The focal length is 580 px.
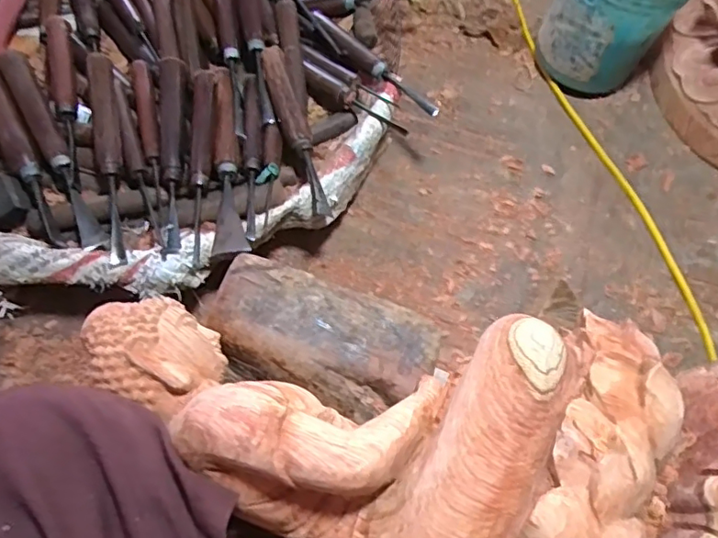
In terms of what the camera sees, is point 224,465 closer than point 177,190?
Yes

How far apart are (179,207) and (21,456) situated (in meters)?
0.271

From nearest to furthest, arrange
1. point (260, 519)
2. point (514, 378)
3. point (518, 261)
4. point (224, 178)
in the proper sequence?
1. point (514, 378)
2. point (260, 519)
3. point (224, 178)
4. point (518, 261)

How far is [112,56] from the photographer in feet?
1.894

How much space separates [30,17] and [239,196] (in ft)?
0.977

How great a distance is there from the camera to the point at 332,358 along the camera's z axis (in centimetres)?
40.2

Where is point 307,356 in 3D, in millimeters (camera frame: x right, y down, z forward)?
(-36, 61, 400)

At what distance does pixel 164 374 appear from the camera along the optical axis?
0.336 meters

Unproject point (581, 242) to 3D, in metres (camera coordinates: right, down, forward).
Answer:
(0.213, -0.025, 0.551)

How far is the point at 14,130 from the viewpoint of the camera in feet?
1.598

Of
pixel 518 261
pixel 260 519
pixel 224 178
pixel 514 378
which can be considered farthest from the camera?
pixel 518 261

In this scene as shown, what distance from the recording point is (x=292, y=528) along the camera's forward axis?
29.7 cm

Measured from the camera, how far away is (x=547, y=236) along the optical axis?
0.550 meters

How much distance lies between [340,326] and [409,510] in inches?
6.35

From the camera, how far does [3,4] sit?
0.552m

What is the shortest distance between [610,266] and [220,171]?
36.8 cm

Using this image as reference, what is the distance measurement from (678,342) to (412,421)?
1.113ft

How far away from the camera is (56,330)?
0.517m

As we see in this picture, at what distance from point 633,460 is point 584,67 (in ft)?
1.490

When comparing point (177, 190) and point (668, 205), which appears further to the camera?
point (668, 205)

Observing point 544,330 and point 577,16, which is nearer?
point 544,330

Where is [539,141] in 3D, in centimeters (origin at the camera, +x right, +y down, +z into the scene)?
(18.6, -13.1, 59.5)

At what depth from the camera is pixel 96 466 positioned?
269mm
